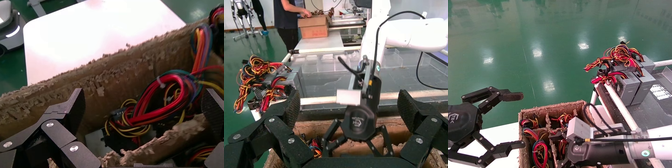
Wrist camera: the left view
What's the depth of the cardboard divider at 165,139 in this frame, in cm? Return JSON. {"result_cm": 17.3}
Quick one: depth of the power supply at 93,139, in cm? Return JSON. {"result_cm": 28.4}
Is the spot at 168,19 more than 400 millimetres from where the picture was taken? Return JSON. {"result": true}
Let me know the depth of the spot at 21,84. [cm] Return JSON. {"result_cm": 157.0}
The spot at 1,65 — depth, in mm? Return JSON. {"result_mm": 1796}
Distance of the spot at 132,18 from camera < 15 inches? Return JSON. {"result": false}
